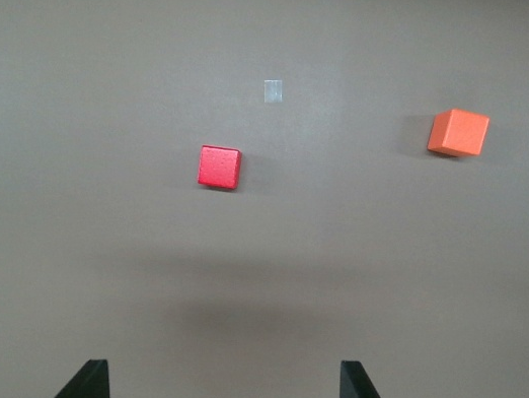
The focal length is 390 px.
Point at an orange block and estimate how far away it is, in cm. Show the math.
Location: (457, 135)
Edge pixels: (433, 127), (483, 138)
Span in the image = √((483 - 433)² + (138 - 127)²) = 51 px
Physical span ≈ 6.2 cm
Distance from the camera = focal length × physical span / span in the image = 390 × 6.2 / 51 = 47.4 cm
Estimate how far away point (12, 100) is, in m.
0.546
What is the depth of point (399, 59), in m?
0.525
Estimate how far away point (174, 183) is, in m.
0.555
